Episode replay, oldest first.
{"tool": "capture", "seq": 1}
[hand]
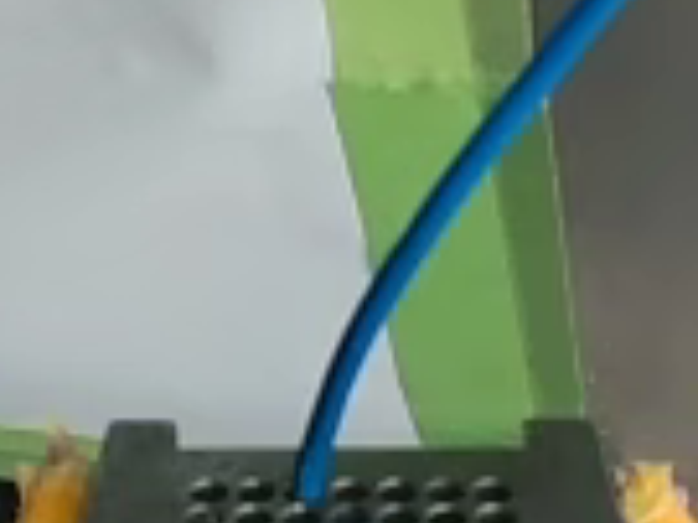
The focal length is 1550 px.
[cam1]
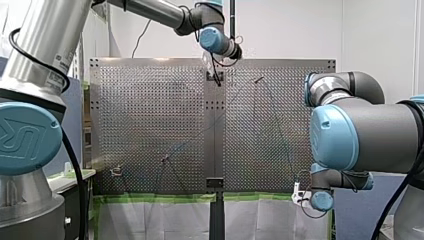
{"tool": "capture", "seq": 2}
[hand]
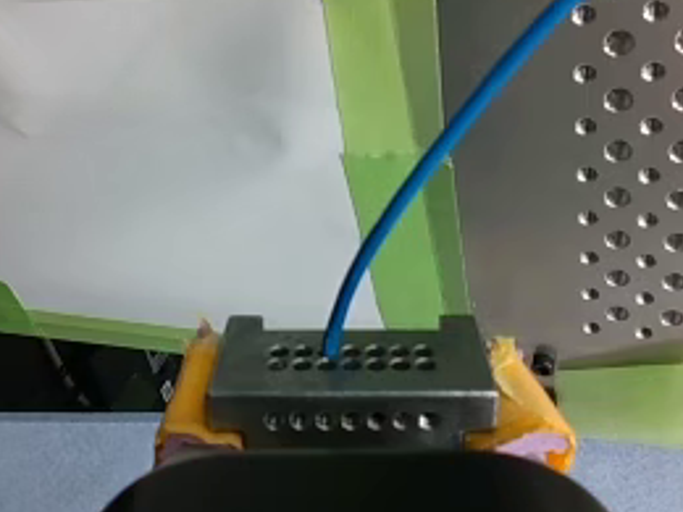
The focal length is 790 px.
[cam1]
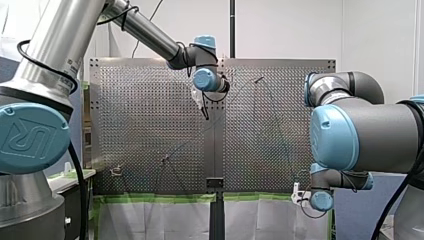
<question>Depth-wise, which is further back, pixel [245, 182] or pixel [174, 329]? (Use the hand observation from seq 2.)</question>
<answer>pixel [174, 329]</answer>
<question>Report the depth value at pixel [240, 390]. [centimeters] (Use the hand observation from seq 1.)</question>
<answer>around 38.8cm</answer>
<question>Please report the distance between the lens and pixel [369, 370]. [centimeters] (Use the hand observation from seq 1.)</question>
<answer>around 36.4cm</answer>
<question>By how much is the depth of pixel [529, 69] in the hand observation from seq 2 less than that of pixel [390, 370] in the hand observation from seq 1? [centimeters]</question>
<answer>10.5cm</answer>
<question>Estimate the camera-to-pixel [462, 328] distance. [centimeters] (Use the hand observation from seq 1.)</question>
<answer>around 34.3cm</answer>
